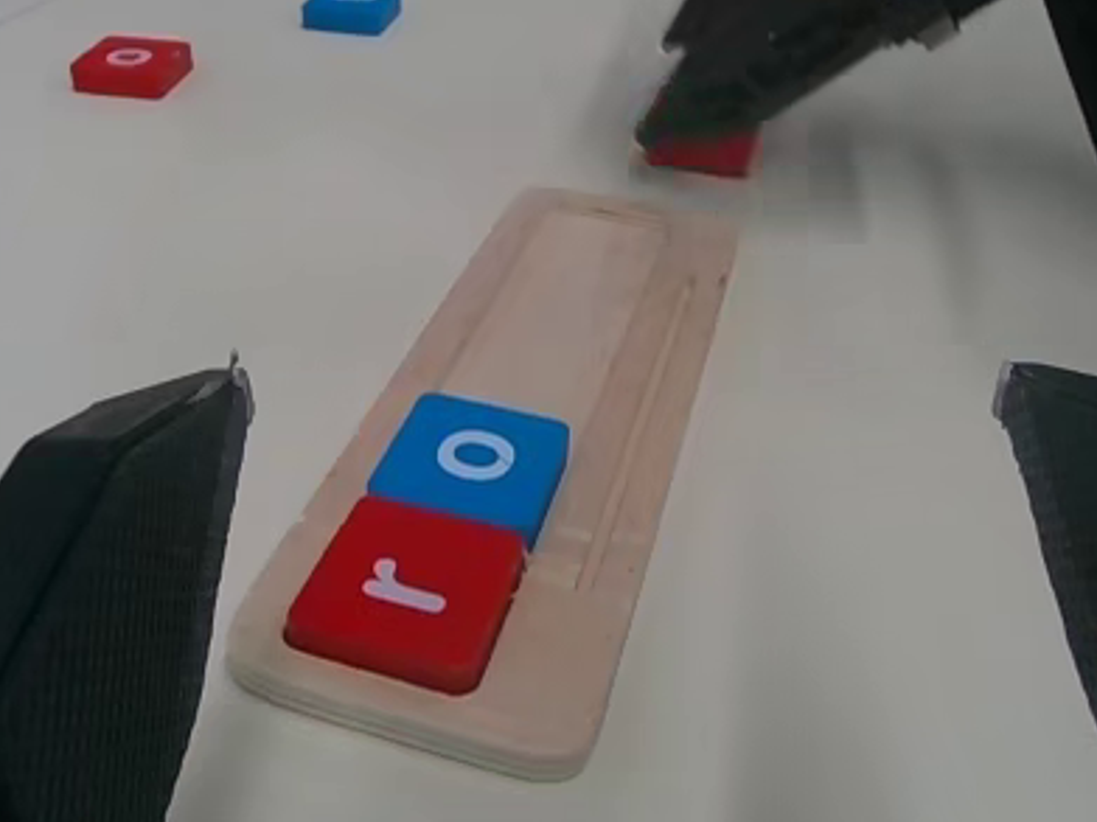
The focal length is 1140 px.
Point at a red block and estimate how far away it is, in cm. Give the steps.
Position in the image: (405, 596)
Endpoints: (319, 566), (502, 618)
Size in pixels = √((502 - 319)² + (618 - 566)²) = 190 px
Physical size ≈ 3.2 cm
Distance = focal length · physical size / size in pixels = 1140 · 3.2 / 190 = 19.2 cm
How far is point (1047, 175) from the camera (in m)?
0.357
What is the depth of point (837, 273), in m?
0.300
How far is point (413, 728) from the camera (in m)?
0.167
